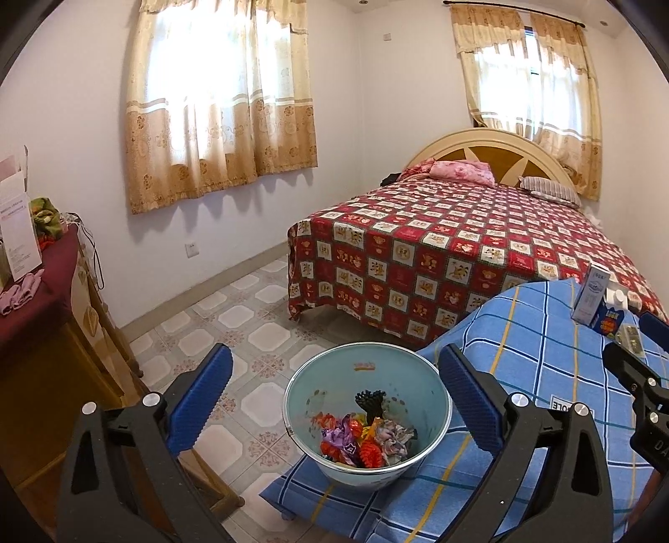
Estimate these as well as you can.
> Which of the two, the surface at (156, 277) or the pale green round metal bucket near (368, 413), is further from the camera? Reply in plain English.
Comparing the pale green round metal bucket near (368, 413) and the surface at (156, 277), the more distant object is the surface at (156, 277).
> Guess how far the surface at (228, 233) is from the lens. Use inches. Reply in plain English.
The distance between the lens and the surface at (228, 233) is 65.7 inches.
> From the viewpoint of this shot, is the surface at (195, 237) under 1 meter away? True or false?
False
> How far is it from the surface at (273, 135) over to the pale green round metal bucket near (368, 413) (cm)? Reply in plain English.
The distance from the surface at (273, 135) to the pale green round metal bucket near (368, 413) is 179.9 centimeters.
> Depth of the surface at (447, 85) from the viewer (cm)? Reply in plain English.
The z-distance from the camera to the surface at (447, 85) is 190.6 centimeters.
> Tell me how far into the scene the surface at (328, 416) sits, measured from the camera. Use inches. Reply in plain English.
The surface at (328, 416) lies at roughly 16.7 inches from the camera.
